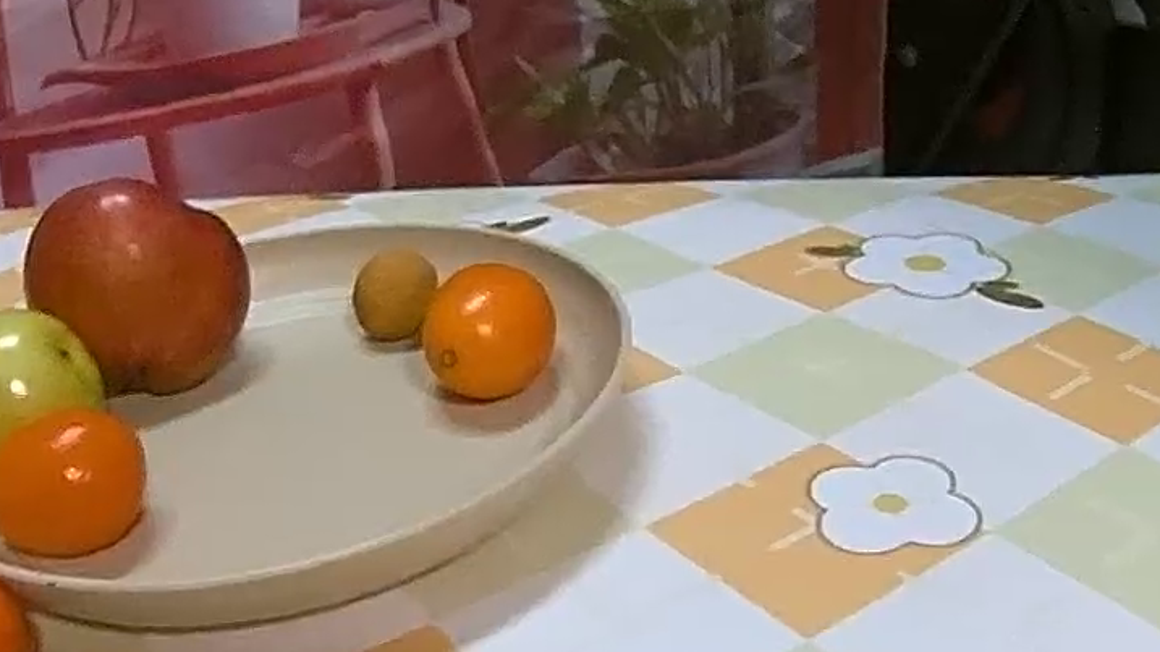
Input: open gripper how much for the small orange located at [486, 335]? In metres, please. Leave out the unit.
Output: 0.036
Input: How far does the camera sit from the red apple located at [135, 269]? In metres, please. Leave out the unit.
Output: 0.342
Input: Give me the depth of the small orange located at [486, 335]. In metres, please. Leave out the unit.
Output: 0.319
